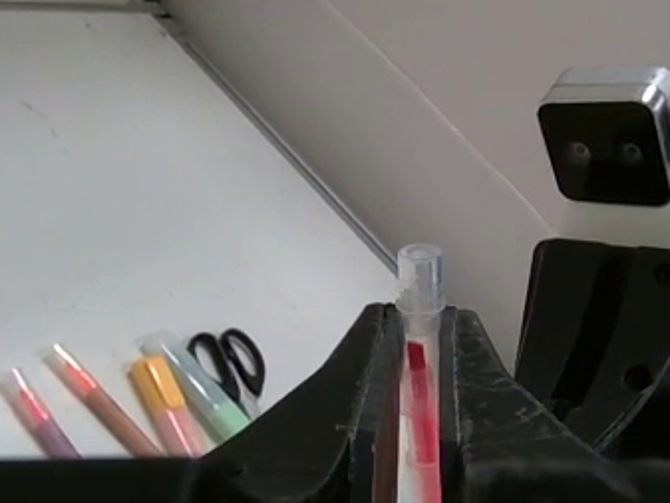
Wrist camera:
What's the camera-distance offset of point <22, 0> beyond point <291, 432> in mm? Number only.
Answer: 730
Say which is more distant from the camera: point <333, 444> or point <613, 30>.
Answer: point <613, 30>
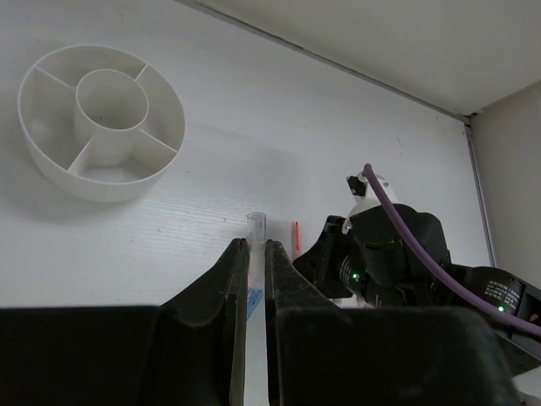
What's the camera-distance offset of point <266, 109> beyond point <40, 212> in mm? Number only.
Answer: 192
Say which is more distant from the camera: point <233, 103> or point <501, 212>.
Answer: point <501, 212>
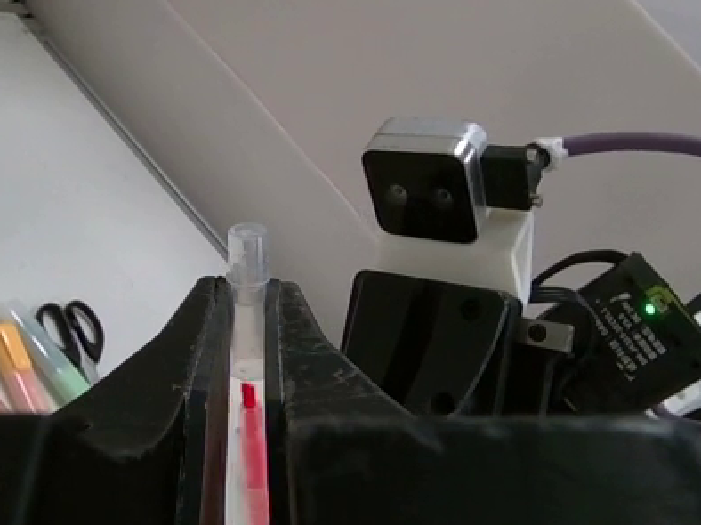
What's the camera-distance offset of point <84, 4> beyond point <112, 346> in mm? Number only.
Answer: 264
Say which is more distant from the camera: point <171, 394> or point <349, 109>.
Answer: point <349, 109>
